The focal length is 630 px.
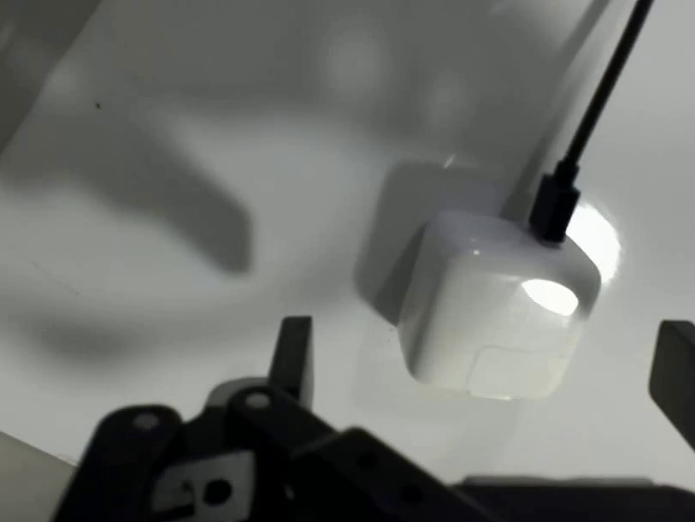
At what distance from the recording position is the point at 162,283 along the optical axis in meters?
0.190

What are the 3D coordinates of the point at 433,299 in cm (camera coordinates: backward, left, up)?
(-16.8, -2.3, -1.1)

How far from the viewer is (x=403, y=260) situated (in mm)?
190

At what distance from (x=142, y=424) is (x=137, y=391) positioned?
0.106m

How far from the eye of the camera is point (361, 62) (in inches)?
6.52

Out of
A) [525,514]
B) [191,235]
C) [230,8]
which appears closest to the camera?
[525,514]

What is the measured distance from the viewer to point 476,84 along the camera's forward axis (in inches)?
6.65

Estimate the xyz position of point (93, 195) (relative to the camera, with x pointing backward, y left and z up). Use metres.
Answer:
(-0.177, 0.070, 0.018)

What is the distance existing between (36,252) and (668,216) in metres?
0.187

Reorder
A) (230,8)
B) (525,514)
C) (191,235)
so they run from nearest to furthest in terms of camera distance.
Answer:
(525,514), (230,8), (191,235)

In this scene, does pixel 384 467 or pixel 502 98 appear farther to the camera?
pixel 502 98

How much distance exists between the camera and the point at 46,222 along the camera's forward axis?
18.0cm

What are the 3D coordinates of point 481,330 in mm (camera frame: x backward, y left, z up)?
(-169, -37, -19)

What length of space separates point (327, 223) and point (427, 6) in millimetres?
64

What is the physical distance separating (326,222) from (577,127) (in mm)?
76

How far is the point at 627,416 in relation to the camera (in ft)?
0.719

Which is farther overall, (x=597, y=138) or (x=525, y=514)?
(x=597, y=138)

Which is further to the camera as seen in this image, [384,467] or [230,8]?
[230,8]

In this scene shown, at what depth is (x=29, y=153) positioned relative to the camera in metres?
0.171

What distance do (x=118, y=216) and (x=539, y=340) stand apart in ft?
0.403

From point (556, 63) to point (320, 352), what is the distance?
0.111 m

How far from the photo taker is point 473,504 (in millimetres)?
79

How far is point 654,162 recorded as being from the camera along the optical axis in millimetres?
180
